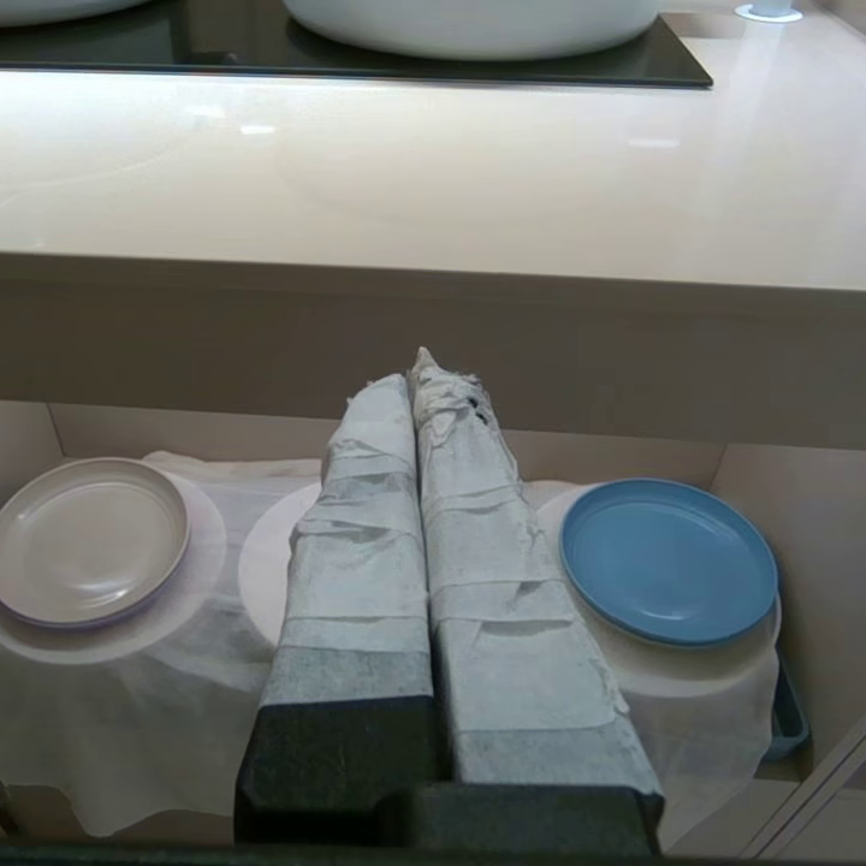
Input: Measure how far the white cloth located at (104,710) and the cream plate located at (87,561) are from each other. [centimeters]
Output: It's about 14 centimeters.
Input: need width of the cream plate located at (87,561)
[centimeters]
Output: Probably around 19 centimeters.
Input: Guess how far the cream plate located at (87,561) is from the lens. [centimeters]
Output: Estimated at 74 centimeters.
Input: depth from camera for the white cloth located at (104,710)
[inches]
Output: That's 27 inches.
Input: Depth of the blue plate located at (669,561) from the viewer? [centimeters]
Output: I'd say 74 centimeters.
